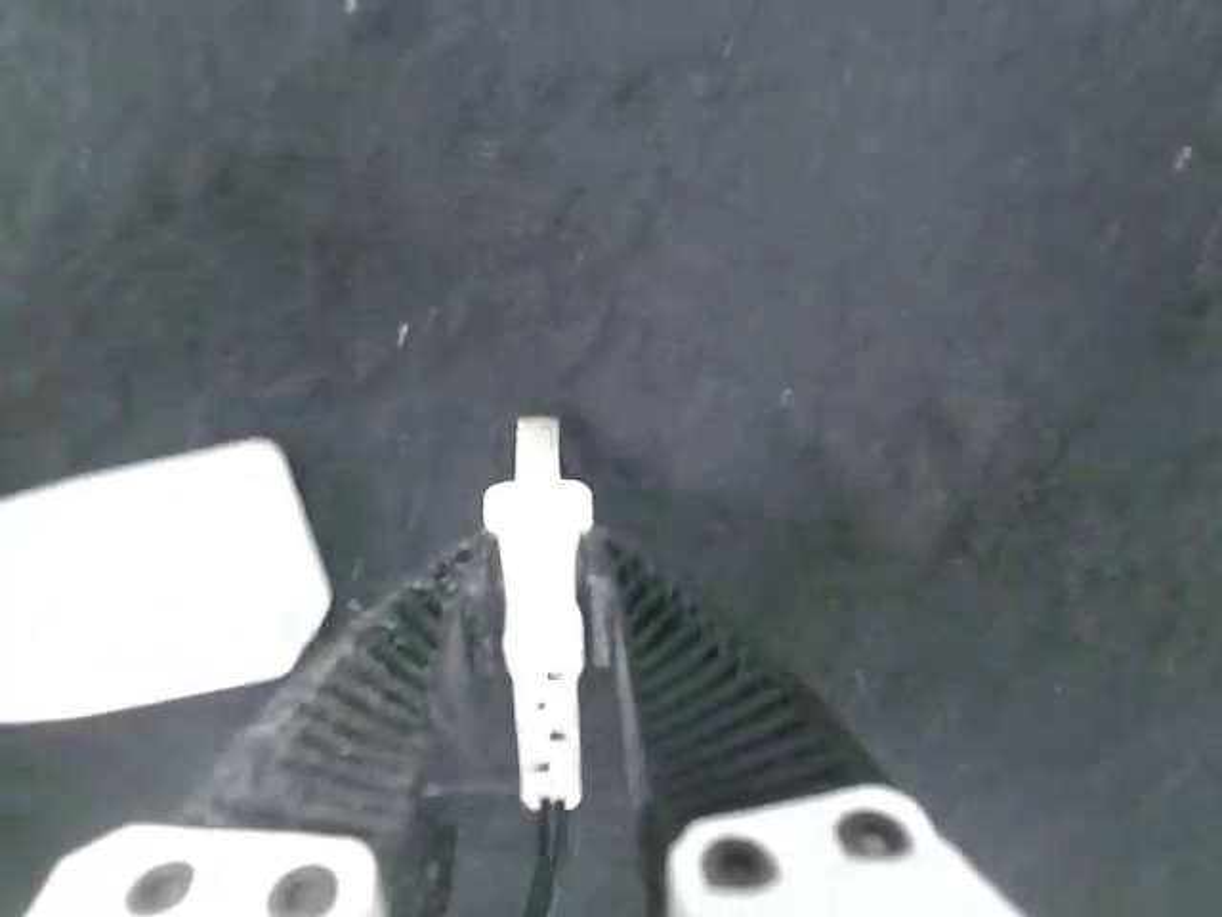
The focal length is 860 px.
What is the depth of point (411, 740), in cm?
8.8
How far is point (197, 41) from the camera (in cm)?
11.4
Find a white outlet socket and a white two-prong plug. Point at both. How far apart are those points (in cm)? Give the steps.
White outlet socket: pixel (155, 575), depth ≈ 13.3 cm
White two-prong plug: pixel (539, 575), depth ≈ 12.1 cm
Offset across the image ≈ 6.0 cm
Depth offset = 13.3 − 12.1 = 1.2 cm
Total distance = √(offset across the image² + depth offset²) = √(6.0² + 1.2²) = 6.1 cm
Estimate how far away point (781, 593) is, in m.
0.141
